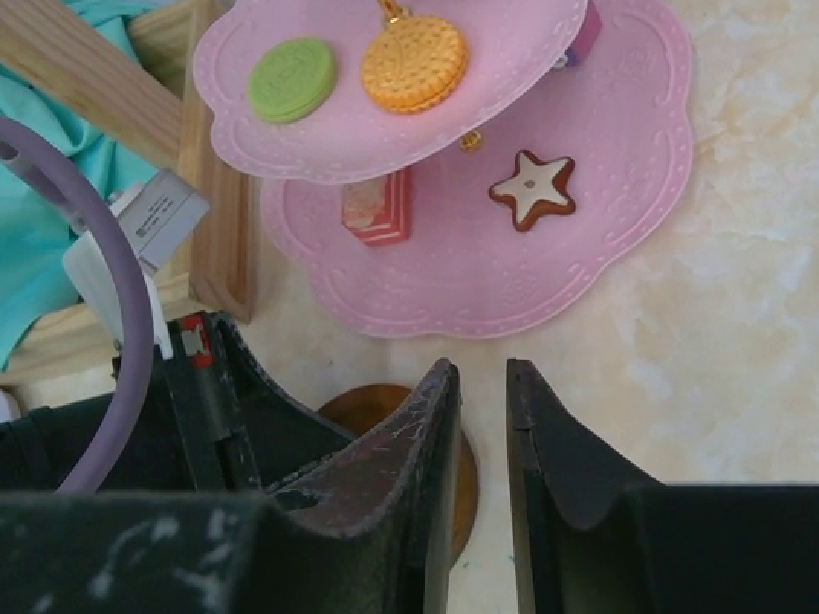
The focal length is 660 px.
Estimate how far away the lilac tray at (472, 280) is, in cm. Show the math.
Real size ~ 23.3 cm
Edge pixels: (320, 301), (688, 83)
Size in the image = sqrt((688 - 320)**2 + (301 - 83)**2) = 428 px
Distance = focal length * real size / size in the image = 660 * 23.3 / 428 = 35.9 cm
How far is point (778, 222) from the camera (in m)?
0.328
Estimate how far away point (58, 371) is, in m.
0.428
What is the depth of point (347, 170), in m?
0.265
